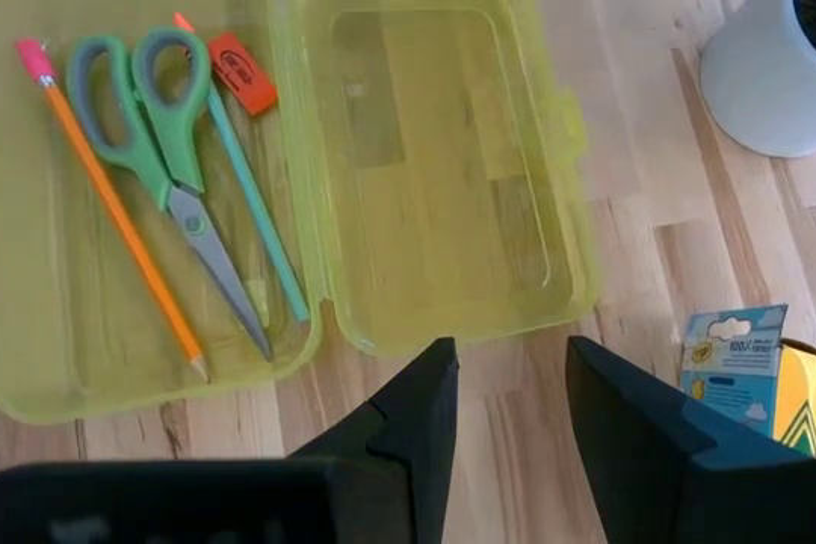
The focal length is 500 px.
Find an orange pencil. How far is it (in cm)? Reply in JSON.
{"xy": [37, 62], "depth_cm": 25.2}
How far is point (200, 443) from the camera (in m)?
0.245
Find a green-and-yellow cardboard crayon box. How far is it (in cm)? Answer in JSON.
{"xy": [753, 372], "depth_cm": 21.6}
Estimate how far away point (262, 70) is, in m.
0.281
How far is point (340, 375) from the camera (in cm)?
25.7
